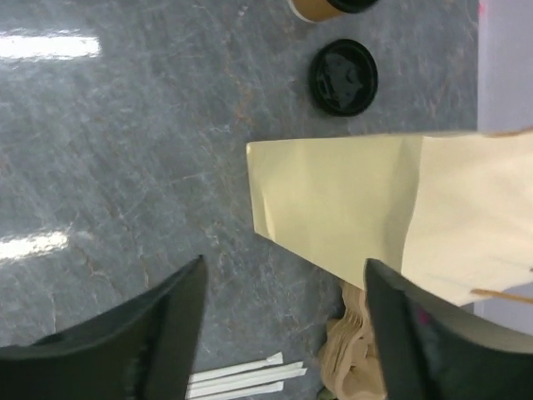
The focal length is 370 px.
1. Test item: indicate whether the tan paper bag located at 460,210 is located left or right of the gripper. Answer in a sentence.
For alignment with the tan paper bag, the direction of travel is right.
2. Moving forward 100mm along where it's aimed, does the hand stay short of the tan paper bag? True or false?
False.
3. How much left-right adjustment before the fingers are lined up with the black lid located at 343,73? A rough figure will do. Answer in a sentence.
The TCP must translate sideways to align with the black lid located at 343,73, by 71mm right.
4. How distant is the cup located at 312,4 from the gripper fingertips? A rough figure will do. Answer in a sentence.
The distance from the fingertips to the cup located at 312,4 is 347mm.
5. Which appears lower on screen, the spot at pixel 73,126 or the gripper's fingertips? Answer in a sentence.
In the picture, the gripper's fingertips appear lower than the spot at pixel 73,126.
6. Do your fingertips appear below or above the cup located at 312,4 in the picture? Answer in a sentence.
In the picture, the fingertips are below the cup located at 312,4.
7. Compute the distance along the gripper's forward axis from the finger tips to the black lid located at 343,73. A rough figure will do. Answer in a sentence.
Measured along the approach axis, the fingertips are short of the black lid located at 343,73 by 354mm.
